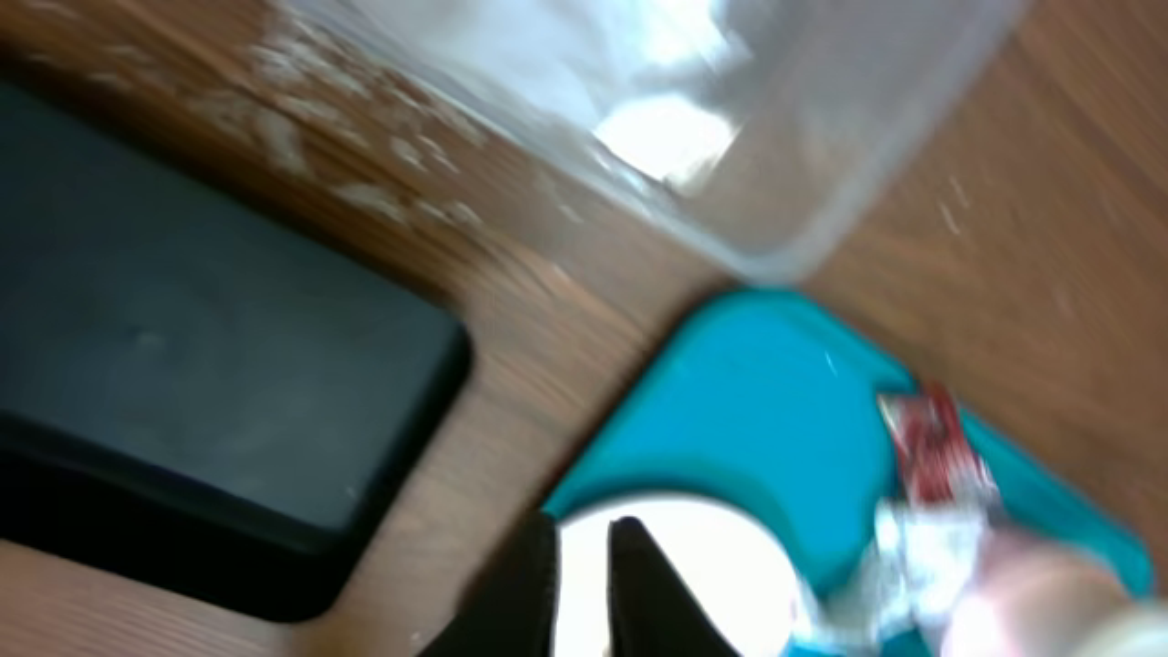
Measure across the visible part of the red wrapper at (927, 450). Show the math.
Real span: about 3.7 cm
Edge pixels: (898, 459), (966, 439)
Apparent span = sqrt((966 - 898)^2 + (459 - 439)^2) = 71 px
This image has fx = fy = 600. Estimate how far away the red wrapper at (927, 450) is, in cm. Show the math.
Depth = focal length * real span / apparent span = 600 * 3.7 / 71 = 31.3 cm
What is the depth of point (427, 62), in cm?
24.5
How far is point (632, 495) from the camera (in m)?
0.334
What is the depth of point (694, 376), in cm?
31.3
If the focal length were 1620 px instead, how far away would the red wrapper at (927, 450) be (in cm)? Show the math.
Depth = focal length * real span / apparent span = 1620 * 3.7 / 71 = 84.4 cm
